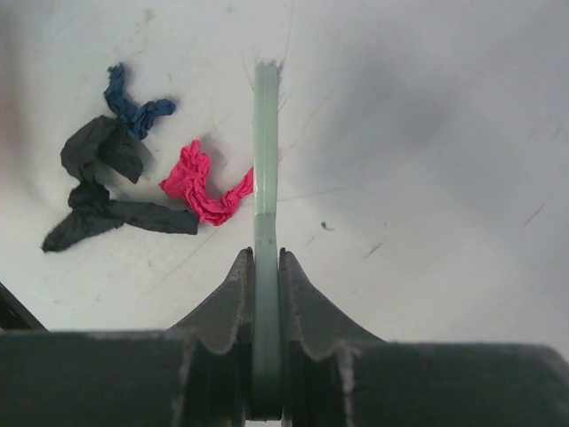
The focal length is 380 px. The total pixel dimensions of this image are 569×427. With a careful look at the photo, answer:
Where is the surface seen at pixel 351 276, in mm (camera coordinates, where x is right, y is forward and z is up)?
(59, 340, -55)

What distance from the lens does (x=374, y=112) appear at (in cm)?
33.1

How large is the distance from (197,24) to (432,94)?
8.27 inches

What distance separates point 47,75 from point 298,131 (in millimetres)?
226

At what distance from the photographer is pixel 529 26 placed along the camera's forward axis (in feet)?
1.07

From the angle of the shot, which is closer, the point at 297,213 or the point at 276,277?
the point at 276,277

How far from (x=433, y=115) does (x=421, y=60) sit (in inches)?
1.88

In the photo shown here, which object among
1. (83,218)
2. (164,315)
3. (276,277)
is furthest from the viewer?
(164,315)

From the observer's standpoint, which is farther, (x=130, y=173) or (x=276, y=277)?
(x=130, y=173)

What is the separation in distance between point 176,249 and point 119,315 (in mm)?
81

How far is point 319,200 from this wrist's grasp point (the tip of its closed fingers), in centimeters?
19.2

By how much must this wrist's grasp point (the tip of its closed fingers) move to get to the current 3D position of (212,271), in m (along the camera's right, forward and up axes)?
(-0.058, 0.190, -0.035)

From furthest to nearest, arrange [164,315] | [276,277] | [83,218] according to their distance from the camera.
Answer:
[164,315]
[83,218]
[276,277]

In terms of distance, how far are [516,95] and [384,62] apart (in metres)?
0.12

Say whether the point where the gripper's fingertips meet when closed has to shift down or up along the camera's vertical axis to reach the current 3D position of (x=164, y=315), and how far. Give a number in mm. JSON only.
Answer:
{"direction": "down", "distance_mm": 75}

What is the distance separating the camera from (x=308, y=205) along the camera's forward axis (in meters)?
0.34

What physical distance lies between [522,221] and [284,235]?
0.21 meters

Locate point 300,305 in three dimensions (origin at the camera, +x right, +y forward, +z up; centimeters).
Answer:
(0.4, 9.3, -2.2)

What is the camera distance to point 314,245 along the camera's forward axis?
0.34 meters

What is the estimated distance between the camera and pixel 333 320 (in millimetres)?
84

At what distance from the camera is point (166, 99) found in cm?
32.6

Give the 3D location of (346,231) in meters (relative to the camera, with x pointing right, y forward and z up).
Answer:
(0.054, 0.338, -0.016)

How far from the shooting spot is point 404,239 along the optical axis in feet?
1.11

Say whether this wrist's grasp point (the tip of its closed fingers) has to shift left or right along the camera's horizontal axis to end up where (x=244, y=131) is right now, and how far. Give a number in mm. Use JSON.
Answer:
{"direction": "left", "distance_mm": 29}

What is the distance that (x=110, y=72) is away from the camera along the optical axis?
0.33 m

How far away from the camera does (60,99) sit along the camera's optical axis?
330 millimetres
